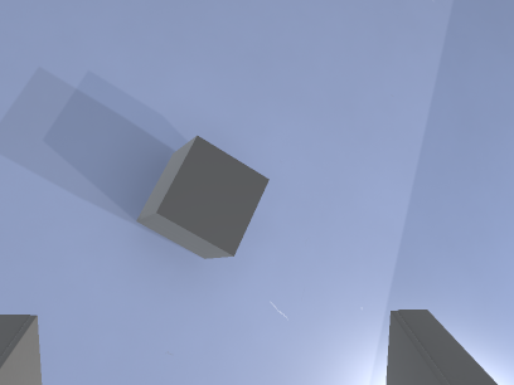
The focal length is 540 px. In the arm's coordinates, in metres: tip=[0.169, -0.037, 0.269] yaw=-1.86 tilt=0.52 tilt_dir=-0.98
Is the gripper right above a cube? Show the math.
Cube: at (204, 200)
Where the gripper would land: (102, 309)
Error right in the image ≈ 0.043 m
Error up in the image ≈ 0.056 m
Image right, in the arm's axes = (cos(yaw), sin(yaw)) = (cos(-1.86), sin(-1.86)) = (-0.285, -0.958)
Image up, in the arm's axes = (-sin(yaw), cos(yaw)) = (0.958, -0.285)
Move = error right × image right + error up × image up = 0.043 × (-0.285, -0.958) + 0.056 × (0.958, -0.285) = (0.041, -0.057) m
Target = tip + move = (0.169, -0.037) + (0.041, -0.057) = (0.210, -0.094) m
Distance to move = √(0.041² + (-0.057)²) = 0.070 m
Lined up (within 0.02 m)? 0.070 ≥ 0.02, so no
